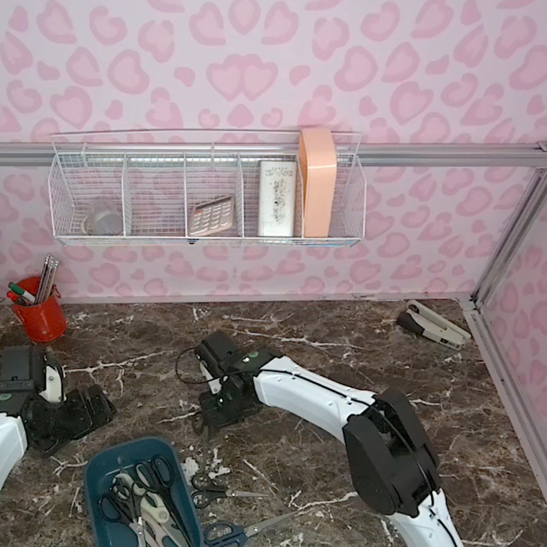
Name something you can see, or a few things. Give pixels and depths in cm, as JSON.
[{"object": "beige kitchen scissors", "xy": [147, 500], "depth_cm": 90.0}, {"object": "black scissors", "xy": [156, 474], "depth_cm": 92.9}, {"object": "small pink calculator", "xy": [218, 213], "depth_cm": 96.5}, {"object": "white card in basket", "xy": [277, 184], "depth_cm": 93.6}, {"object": "teal plastic storage box", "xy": [106, 458], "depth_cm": 91.4}, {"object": "tape roll in basket", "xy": [99, 222], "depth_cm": 94.9}]
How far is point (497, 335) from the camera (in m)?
1.222
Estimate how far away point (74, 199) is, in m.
1.019
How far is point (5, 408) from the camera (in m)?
0.613
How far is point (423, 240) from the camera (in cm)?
115.6
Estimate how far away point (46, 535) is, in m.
0.882
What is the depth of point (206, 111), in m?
0.933
